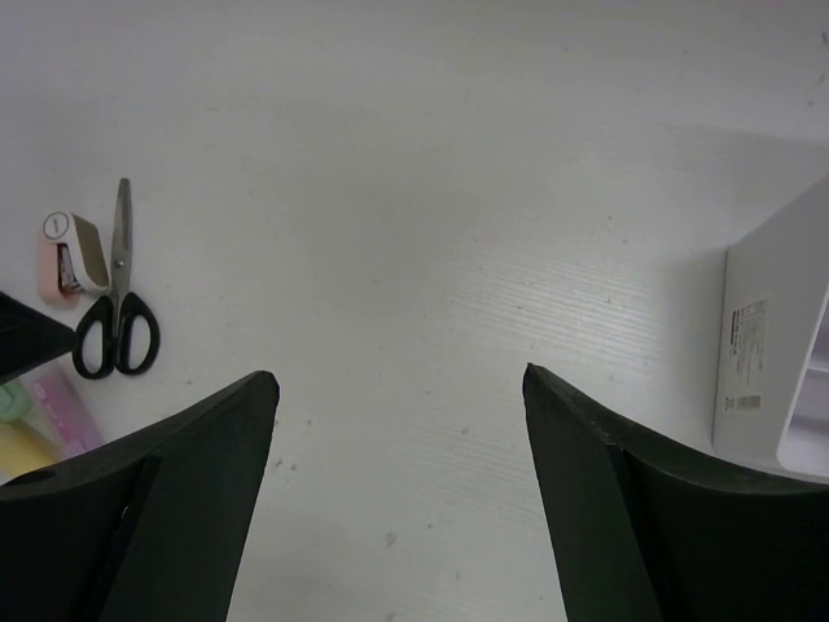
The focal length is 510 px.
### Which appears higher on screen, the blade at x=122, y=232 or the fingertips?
the blade at x=122, y=232

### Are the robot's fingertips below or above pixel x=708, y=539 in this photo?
above

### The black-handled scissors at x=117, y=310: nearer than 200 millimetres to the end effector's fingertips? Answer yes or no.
no

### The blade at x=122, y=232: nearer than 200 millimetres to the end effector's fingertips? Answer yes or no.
no

